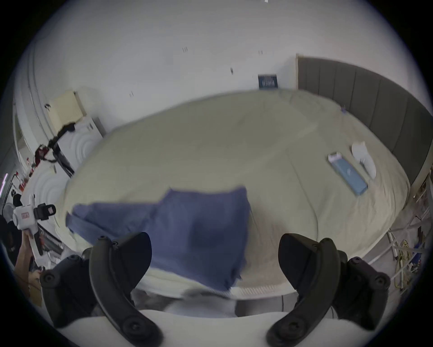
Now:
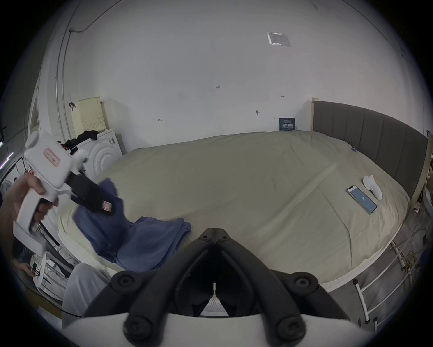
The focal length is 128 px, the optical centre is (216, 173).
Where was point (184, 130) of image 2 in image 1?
[156, 100]
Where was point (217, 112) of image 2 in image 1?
[187, 76]
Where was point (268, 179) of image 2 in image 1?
[222, 143]
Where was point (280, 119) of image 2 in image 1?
[259, 77]
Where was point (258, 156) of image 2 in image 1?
[221, 117]
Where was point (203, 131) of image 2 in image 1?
[175, 98]
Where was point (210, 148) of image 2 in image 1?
[176, 115]
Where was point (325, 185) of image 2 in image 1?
[296, 149]
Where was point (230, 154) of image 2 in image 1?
[193, 119]
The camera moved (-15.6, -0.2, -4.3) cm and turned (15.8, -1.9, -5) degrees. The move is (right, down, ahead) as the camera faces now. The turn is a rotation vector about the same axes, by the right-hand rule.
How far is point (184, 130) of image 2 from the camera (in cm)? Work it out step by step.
Match in image 1: (156, 100)
Lens distortion: too large to triangulate
Depth ≈ 121.8 cm
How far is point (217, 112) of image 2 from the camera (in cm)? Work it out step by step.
Match in image 1: (187, 76)
Lens distortion: too large to triangulate
Depth ≈ 111.1 cm
